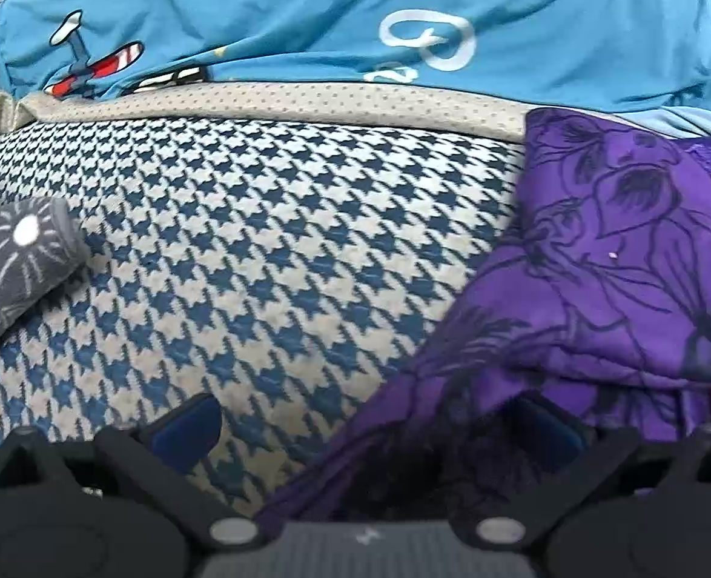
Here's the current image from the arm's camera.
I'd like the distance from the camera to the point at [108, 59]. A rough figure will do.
That's 38 cm.
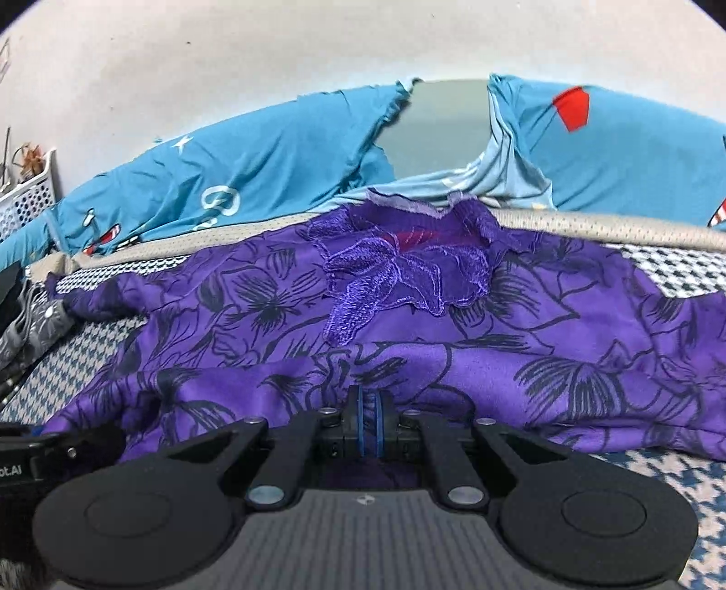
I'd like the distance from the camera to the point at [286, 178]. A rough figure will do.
That's 41 cm.
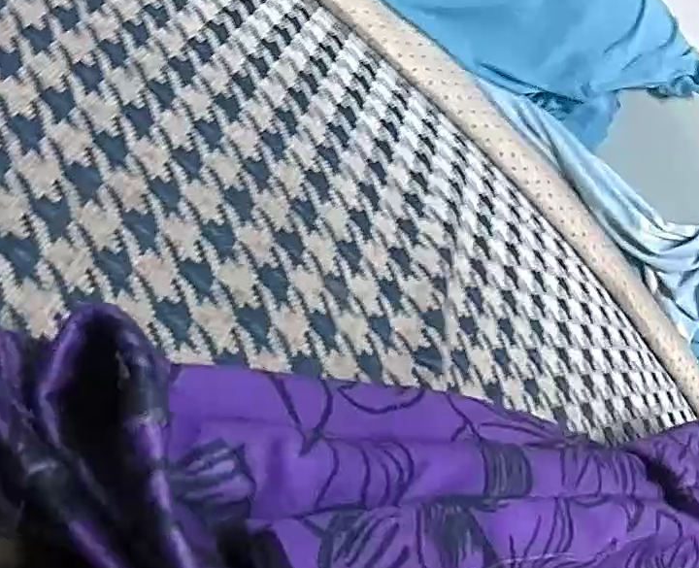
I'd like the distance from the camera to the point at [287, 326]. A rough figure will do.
That's 25 cm.
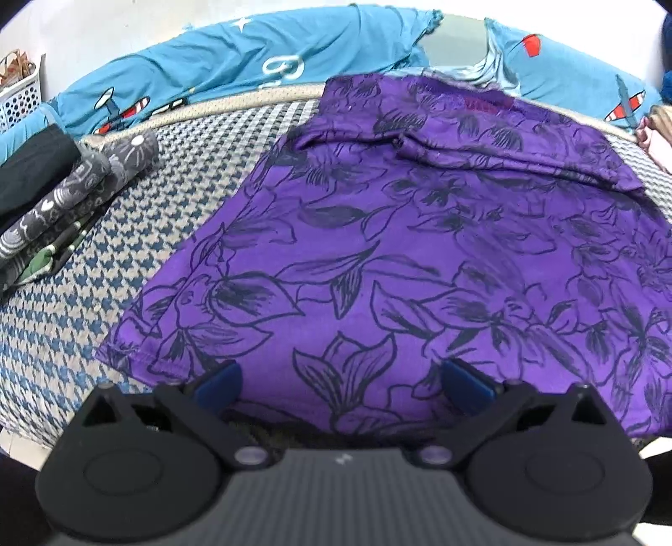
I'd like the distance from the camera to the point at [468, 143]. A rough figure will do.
That's 30 cm.
